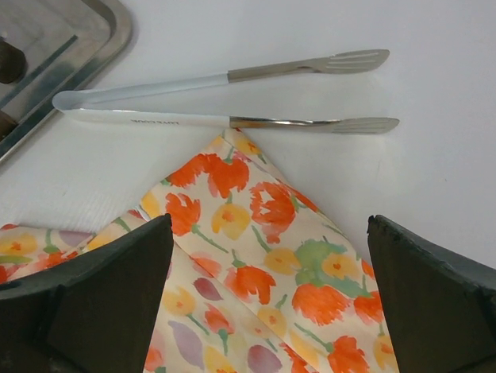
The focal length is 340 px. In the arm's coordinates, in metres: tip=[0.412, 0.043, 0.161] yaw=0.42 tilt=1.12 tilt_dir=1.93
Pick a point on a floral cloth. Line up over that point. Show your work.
Floral cloth: pixel (271, 308)
Going straight down, the gripper lands at: (253, 238)
Error right in the picture ≈ 0.016 m
Error up in the picture ≈ -0.053 m
Picture right, in the arm's axes = (cos(yaw), sin(yaw)) = (cos(0.42), sin(0.42)) = (0.913, 0.408)
Picture up, in the arm's axes = (-sin(yaw), cos(yaw)) = (-0.408, 0.913)
Move = error right * picture right + error up * picture up = 0.016 * (0.913, 0.408) + (-0.053) * (-0.408, 0.913) = (0.036, -0.042) m
New position = tip + move = (0.412, 0.043) + (0.036, -0.042) = (0.448, 0.001) m
Length of the move = sqrt(0.036^2 + (-0.042)^2) = 0.055 m
Lined up already (within 0.02 m)? 0.055 >= 0.02, so no
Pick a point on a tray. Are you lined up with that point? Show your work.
Tray: pixel (67, 27)
Going straight down, the gripper lands at: (253, 238)
Error right in the picture ≈ -0.171 m
Error up in the picture ≈ 0.193 m
Picture right, in the arm's axes = (cos(yaw), sin(yaw)) = (cos(0.42), sin(0.42)) = (0.913, 0.408)
Picture up, in the arm's axes = (-sin(yaw), cos(yaw)) = (-0.408, 0.913)
Move = error right * picture right + error up * picture up = -0.171 * (0.913, 0.408) + 0.193 * (-0.408, 0.913) = (-0.235, 0.106) m
New position = tip + move = (0.412, 0.043) + (-0.235, 0.106) = (0.177, 0.149) m
Length of the move = sqrt((-0.235)^2 + 0.106^2) = 0.258 m
Lined up (within 0.02 m)? 0.258 >= 0.02, so no
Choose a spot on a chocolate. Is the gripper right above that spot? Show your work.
Chocolate: pixel (4, 59)
Going straight down, the gripper lands at: (253, 238)
Error right in the picture ≈ -0.212 m
Error up in the picture ≈ 0.151 m
Picture right, in the arm's axes = (cos(yaw), sin(yaw)) = (cos(0.42), sin(0.42)) = (0.913, 0.408)
Picture up, in the arm's axes = (-sin(yaw), cos(yaw)) = (-0.408, 0.913)
Move = error right * picture right + error up * picture up = -0.212 * (0.913, 0.408) + 0.151 * (-0.408, 0.913) = (-0.255, 0.051) m
New position = tip + move = (0.412, 0.043) + (-0.255, 0.051) = (0.157, 0.094) m
Length of the move = sqrt((-0.255)^2 + 0.051^2) = 0.260 m
Lined up (within 0.02 m)? 0.260 >= 0.02, so no
